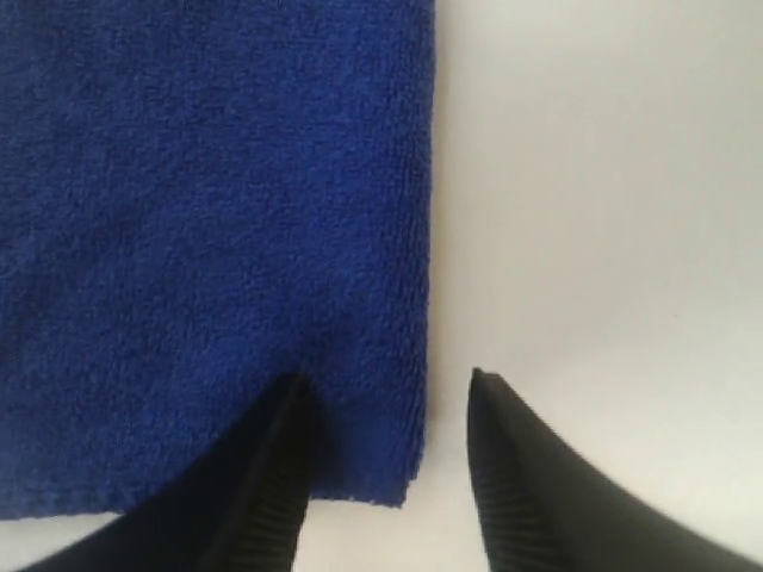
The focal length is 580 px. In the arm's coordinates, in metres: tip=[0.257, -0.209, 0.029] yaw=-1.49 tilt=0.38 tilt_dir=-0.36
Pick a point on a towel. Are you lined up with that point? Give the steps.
Towel: at (216, 160)
Going straight down, the gripper lands at: (382, 408)
Error right in the picture ≈ -0.035 m
Error up in the picture ≈ 0.053 m
Picture right, in the arm's axes = (cos(yaw), sin(yaw)) = (cos(-1.49), sin(-1.49)) = (0.081, -0.997)
Picture up, in the arm's axes = (-sin(yaw), cos(yaw)) = (0.997, 0.081)
Move = error right × picture right + error up × picture up = -0.035 × (0.081, -0.997) + 0.053 × (0.997, 0.081) = (0.050, 0.039) m
New position = tip + move = (0.257, -0.209) + (0.050, 0.039) = (0.307, -0.170) m
Distance to move = √(0.050² + 0.039²) = 0.063 m
Lined up (within 0.02 m)? 0.063 ≥ 0.02, so no
